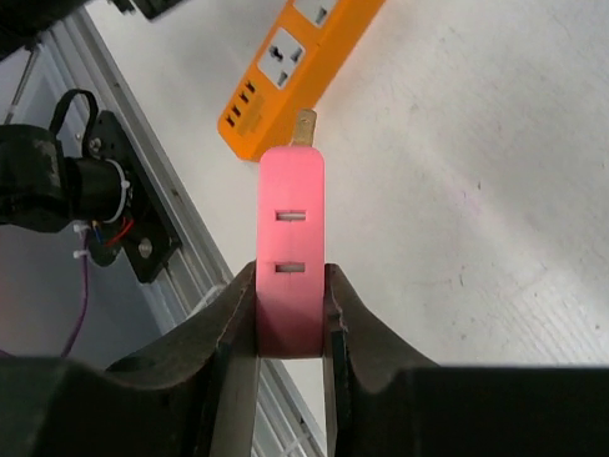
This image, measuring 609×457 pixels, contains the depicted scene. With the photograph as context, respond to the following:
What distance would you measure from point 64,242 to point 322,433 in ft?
1.398

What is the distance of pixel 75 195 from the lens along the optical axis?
0.455m

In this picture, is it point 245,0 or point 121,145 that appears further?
point 121,145

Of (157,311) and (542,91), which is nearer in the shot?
(542,91)

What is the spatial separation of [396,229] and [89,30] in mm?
486

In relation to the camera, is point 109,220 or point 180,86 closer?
point 180,86

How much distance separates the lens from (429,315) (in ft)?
0.999

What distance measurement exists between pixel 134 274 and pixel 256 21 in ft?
0.930

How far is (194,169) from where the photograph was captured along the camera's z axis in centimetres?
45.5

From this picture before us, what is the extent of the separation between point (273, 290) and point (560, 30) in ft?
0.768

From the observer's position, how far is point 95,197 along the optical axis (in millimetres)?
469

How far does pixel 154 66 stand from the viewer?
0.499m

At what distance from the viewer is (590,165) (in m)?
0.248

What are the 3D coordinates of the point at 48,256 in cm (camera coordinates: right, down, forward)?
(-33.6, 3.7, 64.6)

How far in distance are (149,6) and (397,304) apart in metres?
0.223

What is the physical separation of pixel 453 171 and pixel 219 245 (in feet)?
0.722

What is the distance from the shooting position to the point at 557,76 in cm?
25.8

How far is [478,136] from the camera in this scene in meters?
0.285

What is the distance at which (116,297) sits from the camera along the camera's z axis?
53.8 cm

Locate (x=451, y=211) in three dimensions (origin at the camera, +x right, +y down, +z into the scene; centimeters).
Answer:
(8.9, -1.0, 29.6)

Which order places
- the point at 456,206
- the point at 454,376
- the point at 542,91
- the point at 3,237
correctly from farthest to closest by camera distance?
1. the point at 3,237
2. the point at 456,206
3. the point at 542,91
4. the point at 454,376

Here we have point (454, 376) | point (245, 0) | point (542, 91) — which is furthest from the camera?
point (245, 0)

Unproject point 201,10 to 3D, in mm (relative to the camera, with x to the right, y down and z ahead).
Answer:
(-96, -203, 451)
